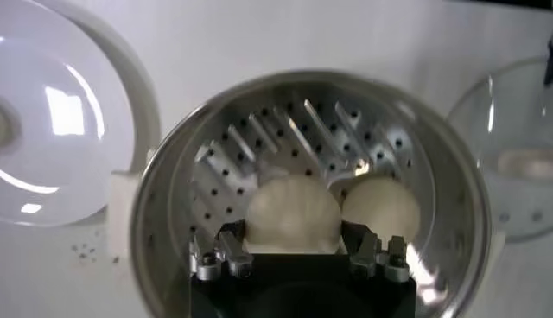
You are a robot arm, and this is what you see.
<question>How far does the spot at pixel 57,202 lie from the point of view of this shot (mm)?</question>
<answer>Around 441 mm.</answer>
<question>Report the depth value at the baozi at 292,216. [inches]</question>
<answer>Around 8.6 in.</answer>
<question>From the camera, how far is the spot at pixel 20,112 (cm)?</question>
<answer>Around 41.2 cm.</answer>
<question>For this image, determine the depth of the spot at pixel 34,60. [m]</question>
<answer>Around 0.391 m.</answer>
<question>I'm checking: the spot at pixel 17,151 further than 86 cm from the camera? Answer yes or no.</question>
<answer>No.</answer>
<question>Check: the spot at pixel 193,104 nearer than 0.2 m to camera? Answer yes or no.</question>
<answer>No.</answer>
